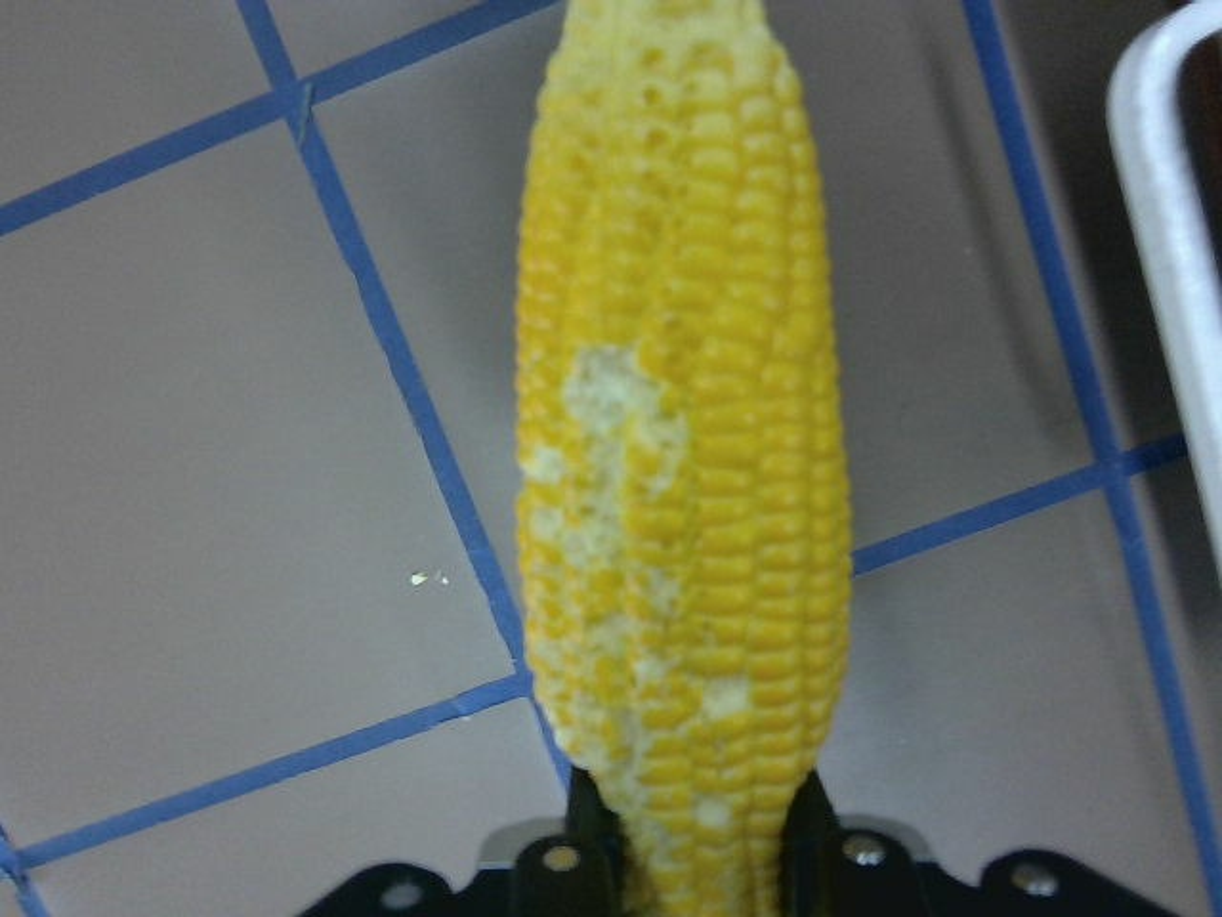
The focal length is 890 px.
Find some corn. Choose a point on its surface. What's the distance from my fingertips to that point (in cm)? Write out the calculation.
Where the fingertips would meet: pixel (684, 779), depth ≈ 16.0 cm
Corn: pixel (684, 497), depth ≈ 11.6 cm
Ahead = object depth - fingertip depth = 11.6 - 16.0 = -4.4 cm
Right of the fingertips ≈ -0.3 cm
Down from the fingertips ≈ -5.3 cm
Straight-line distance = √(ahead² + right² + down²) = √((-4.4)² + (-0.3)² + (-5.3)²) = 6.9 cm
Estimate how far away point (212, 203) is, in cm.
32.5
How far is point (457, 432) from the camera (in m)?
0.341
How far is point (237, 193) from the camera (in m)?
0.324
